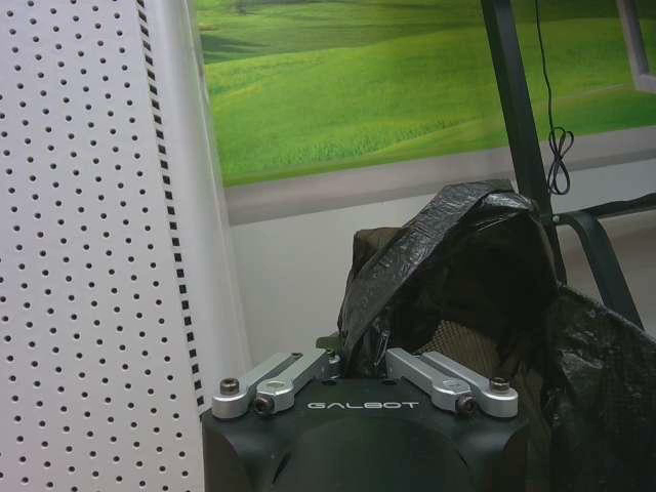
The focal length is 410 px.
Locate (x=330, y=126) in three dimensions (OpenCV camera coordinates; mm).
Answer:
(6, -286, 912)

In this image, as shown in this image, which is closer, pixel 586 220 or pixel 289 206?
pixel 586 220

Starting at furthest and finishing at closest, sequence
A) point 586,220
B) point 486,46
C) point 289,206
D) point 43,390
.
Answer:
point 486,46
point 289,206
point 586,220
point 43,390

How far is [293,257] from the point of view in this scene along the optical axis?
88.2cm

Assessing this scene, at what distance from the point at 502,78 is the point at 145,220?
788 mm

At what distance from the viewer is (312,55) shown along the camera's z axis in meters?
0.919

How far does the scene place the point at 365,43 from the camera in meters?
0.937

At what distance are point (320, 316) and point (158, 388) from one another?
1.832 feet

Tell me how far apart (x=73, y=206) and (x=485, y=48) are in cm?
98.5

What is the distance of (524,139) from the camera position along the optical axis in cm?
81.7

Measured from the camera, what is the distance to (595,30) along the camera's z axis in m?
1.015

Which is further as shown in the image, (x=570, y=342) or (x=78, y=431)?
(x=78, y=431)

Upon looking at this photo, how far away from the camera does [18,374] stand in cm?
32.4

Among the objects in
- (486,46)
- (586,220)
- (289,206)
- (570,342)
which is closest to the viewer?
(570,342)

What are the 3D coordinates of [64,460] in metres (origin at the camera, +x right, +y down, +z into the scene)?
(-0.212, 0.166, 0.324)

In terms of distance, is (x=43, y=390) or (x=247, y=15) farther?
(x=247, y=15)

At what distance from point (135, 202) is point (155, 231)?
3.0cm

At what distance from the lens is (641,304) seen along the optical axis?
976 mm

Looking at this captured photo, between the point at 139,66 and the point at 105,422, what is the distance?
0.306 metres

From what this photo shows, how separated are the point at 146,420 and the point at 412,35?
96.8cm

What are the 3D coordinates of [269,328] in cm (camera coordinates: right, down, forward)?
(-12.6, 16.1, 86.6)

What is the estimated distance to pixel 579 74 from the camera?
1.002m

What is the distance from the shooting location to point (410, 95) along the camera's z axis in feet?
3.088
